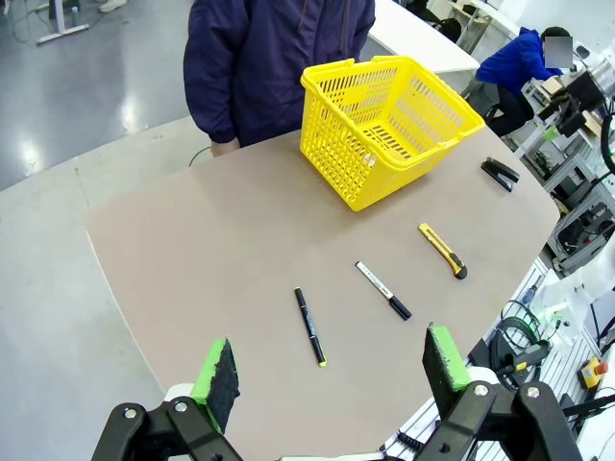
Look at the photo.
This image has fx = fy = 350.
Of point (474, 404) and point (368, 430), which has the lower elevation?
point (368, 430)

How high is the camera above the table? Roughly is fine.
around 52 cm

